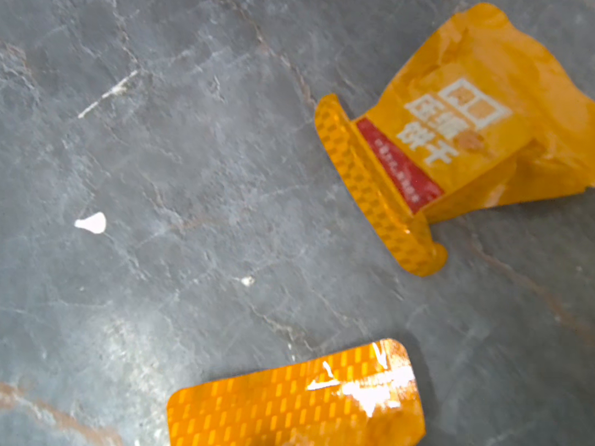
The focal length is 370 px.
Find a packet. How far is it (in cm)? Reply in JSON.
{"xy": [482, 130], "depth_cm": 10.1}
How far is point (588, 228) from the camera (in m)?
0.112
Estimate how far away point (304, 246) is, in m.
0.115
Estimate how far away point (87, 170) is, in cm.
12.6
